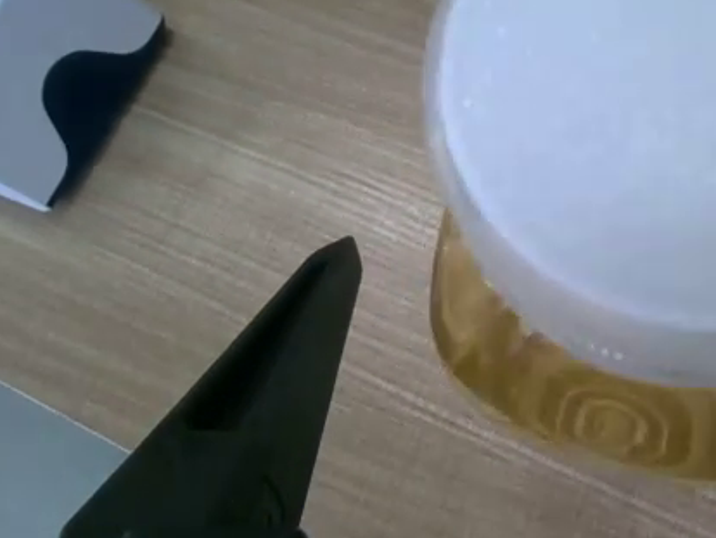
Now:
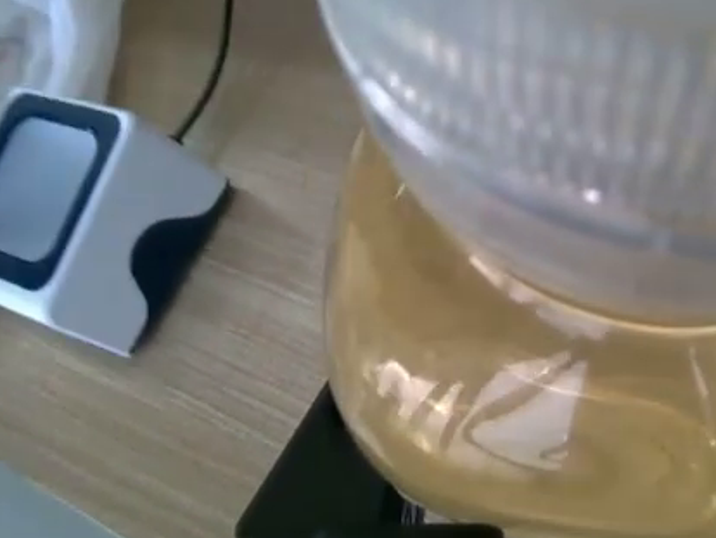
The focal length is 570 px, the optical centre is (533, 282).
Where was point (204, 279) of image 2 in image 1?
[137, 129]
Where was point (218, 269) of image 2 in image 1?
[153, 118]
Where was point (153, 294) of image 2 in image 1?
[73, 142]
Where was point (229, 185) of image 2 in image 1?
[164, 25]
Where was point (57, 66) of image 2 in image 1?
out of view
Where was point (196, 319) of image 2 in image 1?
[127, 173]
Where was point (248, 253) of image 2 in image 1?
[189, 102]
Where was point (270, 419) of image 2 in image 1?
[216, 280]
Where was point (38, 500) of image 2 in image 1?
out of view
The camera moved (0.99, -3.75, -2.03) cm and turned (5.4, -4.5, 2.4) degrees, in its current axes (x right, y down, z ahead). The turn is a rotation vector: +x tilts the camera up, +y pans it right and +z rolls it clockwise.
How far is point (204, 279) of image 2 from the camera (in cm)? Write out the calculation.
Match in image 1: (137, 129)
Lens distortion: small
Corrected for the turn = (137, 129) rotated by (-5.4, 4.5, -2.4) degrees = (202, 206)
Disparity in y = 206 − 279 = -73 px
Pixels from centre = 206 − 282 = -76 px
Depth = (focal length × move down − pixels from centre × move ahead) / disparity = (570 × (-3.75) − (-76) × (-2.03)) / (-73) = (-2137.5 − 154.28) / (-73) = -2291.78 / (-73) = 31.4 cm
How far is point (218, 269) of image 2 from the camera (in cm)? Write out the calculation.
Match in image 1: (153, 118)
Lens distortion: small
Corrected for the turn = (153, 118) rotated by (-5.4, 4.5, -2.4) degrees = (216, 195)
Disparity in y = 195 − 269 = -74 px
Pixels from centre = 195 − 282 = -87 px
Depth = (focal length × move down − pixels from centre × move ahead) / disparity = (570 × (-3.75) − (-87) × (-2.03)) / (-74) = (-2137.5 − 176.61) / (-74) = -2314.11 / (-74) = 31.3 cm
